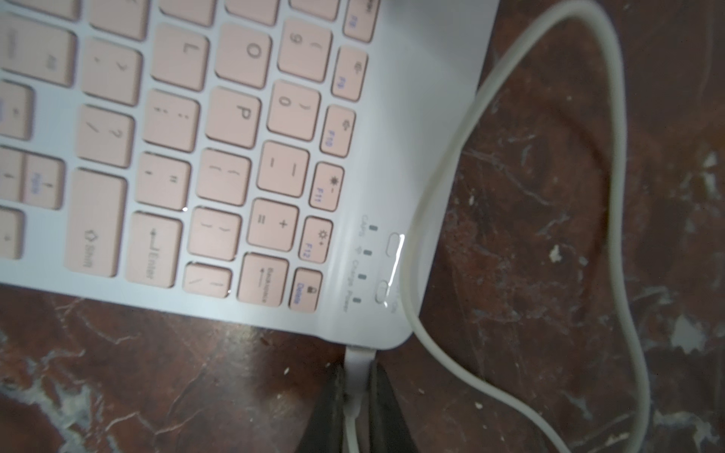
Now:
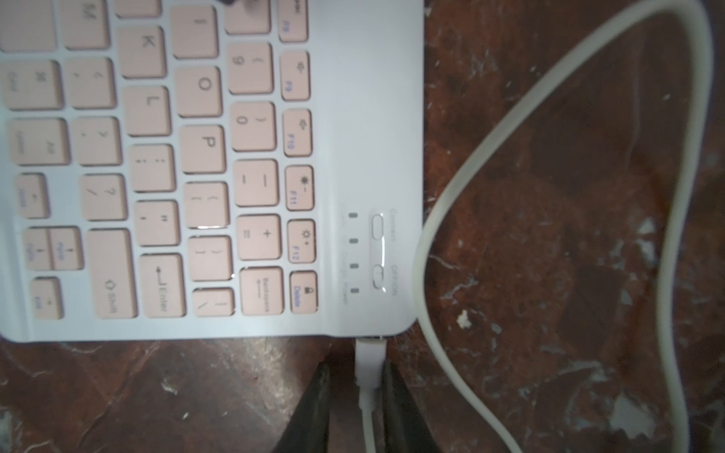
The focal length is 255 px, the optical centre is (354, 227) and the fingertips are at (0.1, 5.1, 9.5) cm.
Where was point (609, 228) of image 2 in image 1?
[680, 162]
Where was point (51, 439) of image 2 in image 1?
[138, 410]
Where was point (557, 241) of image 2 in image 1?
[638, 175]
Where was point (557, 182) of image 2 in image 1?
[640, 119]
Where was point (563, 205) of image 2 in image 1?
[644, 141]
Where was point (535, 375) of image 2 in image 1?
[614, 302]
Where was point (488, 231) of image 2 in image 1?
[579, 167]
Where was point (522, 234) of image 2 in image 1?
[609, 170]
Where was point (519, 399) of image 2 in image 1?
[598, 326]
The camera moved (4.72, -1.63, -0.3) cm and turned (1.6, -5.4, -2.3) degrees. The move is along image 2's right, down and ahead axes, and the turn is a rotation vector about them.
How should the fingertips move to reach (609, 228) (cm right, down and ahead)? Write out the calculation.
Same point in image 1: (680, 162)
Lens distortion: small
Corrected for the turn = (680, 162) rotated by (-1.6, 5.4, 2.3) degrees = (752, 176)
Parallax in x = 752 - 609 = 143 px
Pixels from centre = 752 - 354 = 398 px
Depth = (focal length * move right - pixels from centre * move ahead) / parallax = (255 * 4.72 - 398 * (-0.3)) / 143 = (1203.6 - (-119.4)) / 143 = 1323 / 143 = 9.3 cm
Right of the camera = (x - centre x) * depth / focal length = (609 - 354) * 9.3 / 255 = 9.3 cm
Down from the camera = (y - centre y) * depth / focal length = (228 - 227) * 9.3 / 255 = 0.0 cm
From the fingertips = (right, down, depth) - fingertips = (9.3, 0.0, 9.3) - (0.1, 5.1, 9.5) = (9.2, -5.1, -0.2) cm
Between the fingers? no
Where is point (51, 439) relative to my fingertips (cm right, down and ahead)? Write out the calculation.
Same point in image 1: (138, 410)
Lens distortion: small
Corrected for the turn = (138, 410) rotated by (-1.6, 5.4, 2.3) degrees = (166, 399)
Parallax in x = 166 - 51 = 115 px
Pixels from centre = 166 - 354 = -188 px
Depth = (focal length * move right - pixels from centre * move ahead) / parallax = (255 * 4.72 - (-188) * (-0.3)) / 115 = (1203.6 - 56.4) / 115 = 1147.2 / 115 = 10.0 cm
Right of the camera: about -11.9 cm
Down from the camera: about 7.8 cm
From the fingertips = (right, down, depth) - fingertips = (-11.9, 7.8, 10.0) - (0.1, 5.1, 9.5) = (-12.0, 2.7, 0.5) cm
Between the fingers? no
